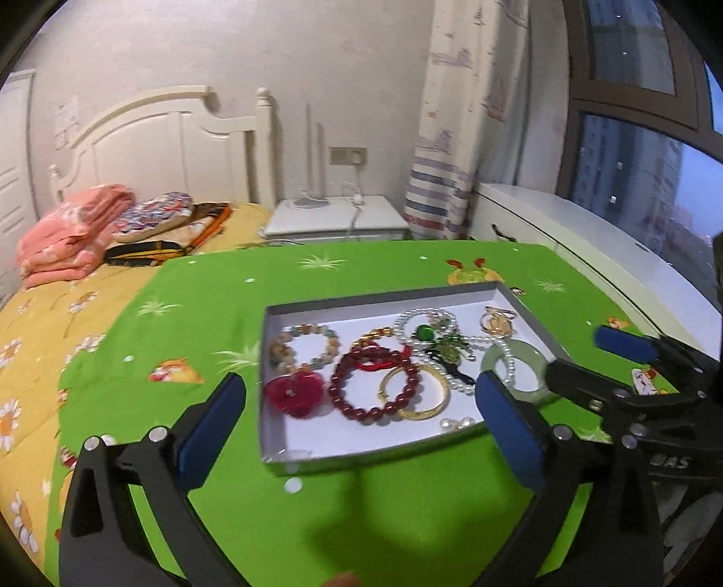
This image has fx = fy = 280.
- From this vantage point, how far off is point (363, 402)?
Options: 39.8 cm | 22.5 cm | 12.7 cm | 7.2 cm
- 22.5 cm
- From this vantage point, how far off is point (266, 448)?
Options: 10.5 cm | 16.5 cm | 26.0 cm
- 16.5 cm
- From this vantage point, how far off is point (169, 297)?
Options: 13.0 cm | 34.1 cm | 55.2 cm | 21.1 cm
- 34.1 cm
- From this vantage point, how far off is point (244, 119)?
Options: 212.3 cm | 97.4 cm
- 97.4 cm
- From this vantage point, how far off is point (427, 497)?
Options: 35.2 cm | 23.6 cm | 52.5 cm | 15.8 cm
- 15.8 cm
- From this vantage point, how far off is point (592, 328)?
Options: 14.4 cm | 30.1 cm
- 30.1 cm
